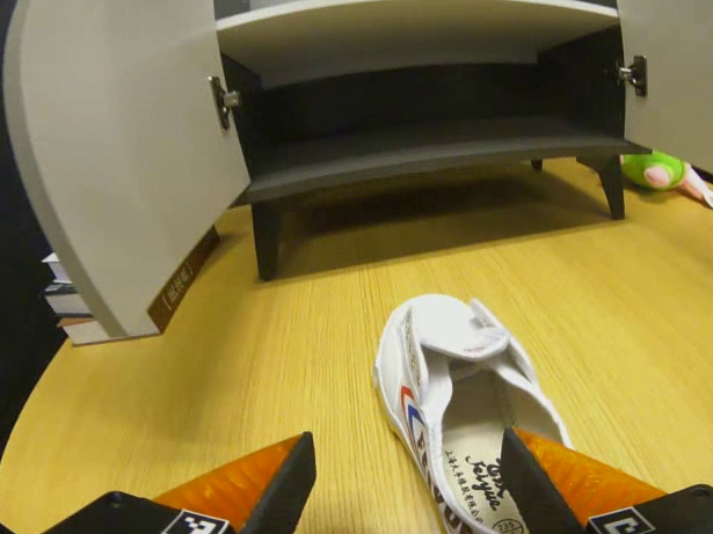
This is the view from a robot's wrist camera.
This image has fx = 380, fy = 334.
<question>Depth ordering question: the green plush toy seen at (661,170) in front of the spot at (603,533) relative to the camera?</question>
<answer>no</answer>
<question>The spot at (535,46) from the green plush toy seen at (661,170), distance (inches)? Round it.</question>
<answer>The distance is about 11 in.</answer>
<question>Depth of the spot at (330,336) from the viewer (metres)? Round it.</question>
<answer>Roughly 0.31 m from the viewpoint.</answer>
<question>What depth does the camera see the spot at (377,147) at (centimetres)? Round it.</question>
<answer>It's roughly 40 cm from the lens.</answer>
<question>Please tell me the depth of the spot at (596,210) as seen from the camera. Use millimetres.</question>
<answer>Somewhere near 409 mm.</answer>
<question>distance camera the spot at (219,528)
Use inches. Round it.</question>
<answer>3 in.</answer>
